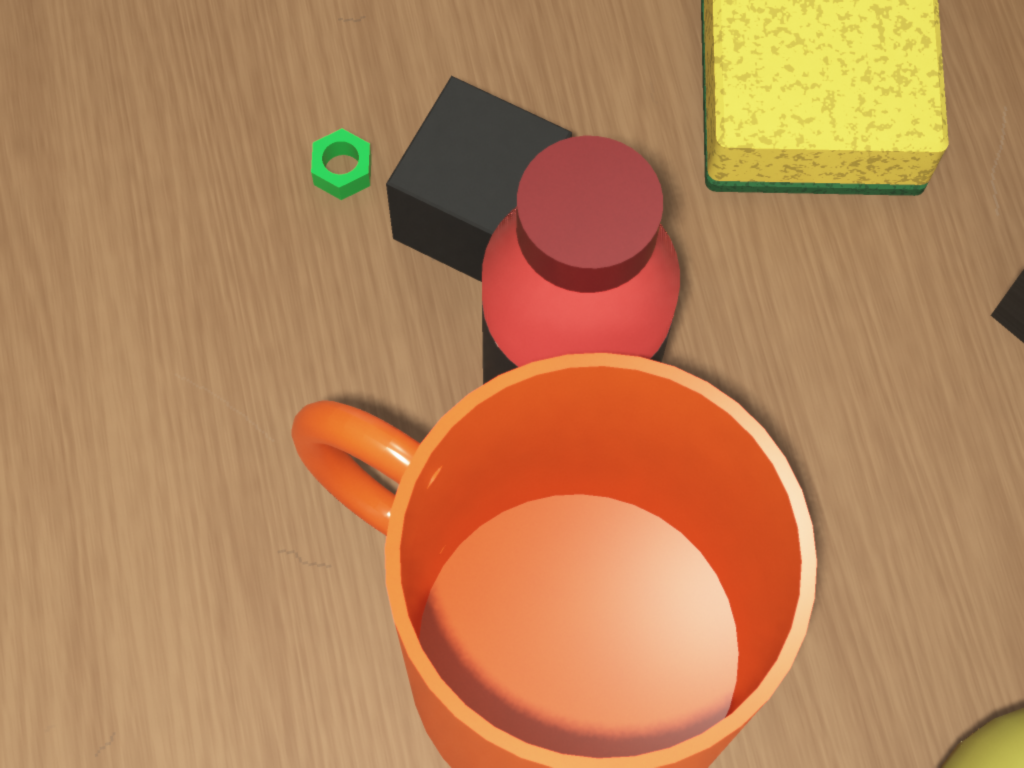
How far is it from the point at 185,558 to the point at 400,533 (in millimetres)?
121

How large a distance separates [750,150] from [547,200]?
0.430ft

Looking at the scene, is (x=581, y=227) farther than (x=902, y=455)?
No

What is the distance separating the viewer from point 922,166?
1.582 ft

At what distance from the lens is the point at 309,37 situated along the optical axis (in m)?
0.516

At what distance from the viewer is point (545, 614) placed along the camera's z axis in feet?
1.492

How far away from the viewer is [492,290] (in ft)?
1.280

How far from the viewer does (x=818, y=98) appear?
477mm

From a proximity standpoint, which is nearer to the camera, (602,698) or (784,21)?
(602,698)

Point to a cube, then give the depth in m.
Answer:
(464, 174), 0.461 m

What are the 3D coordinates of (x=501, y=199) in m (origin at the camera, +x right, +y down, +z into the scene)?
(-0.003, -0.048, 0.459)

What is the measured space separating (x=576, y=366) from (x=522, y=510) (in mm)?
99

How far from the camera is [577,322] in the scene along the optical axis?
0.377 meters

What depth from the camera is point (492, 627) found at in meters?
0.453

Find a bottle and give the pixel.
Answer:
(579, 260)

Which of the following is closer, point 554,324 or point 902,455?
point 554,324

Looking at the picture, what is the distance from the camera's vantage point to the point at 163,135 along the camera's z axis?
19.86 inches

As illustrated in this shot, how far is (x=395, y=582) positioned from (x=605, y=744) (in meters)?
0.111

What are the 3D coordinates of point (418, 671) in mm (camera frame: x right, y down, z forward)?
(-19, 57, 351)
